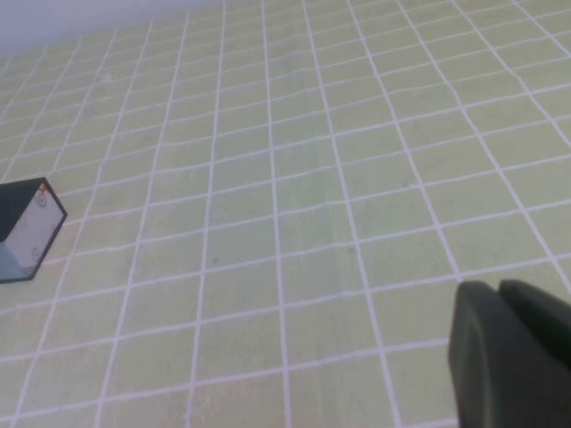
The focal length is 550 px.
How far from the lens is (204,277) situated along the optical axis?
0.344 m

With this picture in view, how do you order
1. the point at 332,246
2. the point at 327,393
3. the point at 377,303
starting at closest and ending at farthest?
the point at 327,393 → the point at 377,303 → the point at 332,246

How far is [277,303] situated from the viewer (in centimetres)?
31.5

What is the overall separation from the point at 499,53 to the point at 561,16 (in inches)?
3.18

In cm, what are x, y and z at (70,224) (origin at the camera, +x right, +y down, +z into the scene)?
(-16.0, 0.8, 41.6)

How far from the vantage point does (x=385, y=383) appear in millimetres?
265

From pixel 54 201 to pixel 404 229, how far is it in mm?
254

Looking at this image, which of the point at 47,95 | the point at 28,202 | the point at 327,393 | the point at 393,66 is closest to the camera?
the point at 327,393

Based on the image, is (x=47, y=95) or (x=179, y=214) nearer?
(x=179, y=214)

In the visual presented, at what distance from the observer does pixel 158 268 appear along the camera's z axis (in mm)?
358

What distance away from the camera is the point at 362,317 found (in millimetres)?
296

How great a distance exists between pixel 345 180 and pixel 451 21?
247 millimetres

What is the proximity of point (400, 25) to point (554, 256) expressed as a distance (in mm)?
331

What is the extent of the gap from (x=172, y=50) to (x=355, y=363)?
46.5 cm

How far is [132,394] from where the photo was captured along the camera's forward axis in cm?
28.9

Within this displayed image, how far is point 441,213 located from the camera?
34.3 centimetres

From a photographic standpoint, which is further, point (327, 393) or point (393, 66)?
point (393, 66)

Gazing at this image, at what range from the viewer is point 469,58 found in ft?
1.561

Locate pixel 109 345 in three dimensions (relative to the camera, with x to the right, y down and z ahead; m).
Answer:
(-0.100, 0.075, 0.318)

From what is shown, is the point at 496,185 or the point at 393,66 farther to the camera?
the point at 393,66

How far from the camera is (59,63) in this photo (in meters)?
0.676

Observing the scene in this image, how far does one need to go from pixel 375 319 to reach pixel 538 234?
0.349ft

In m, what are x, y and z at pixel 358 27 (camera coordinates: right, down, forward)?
(0.075, -0.191, 0.574)
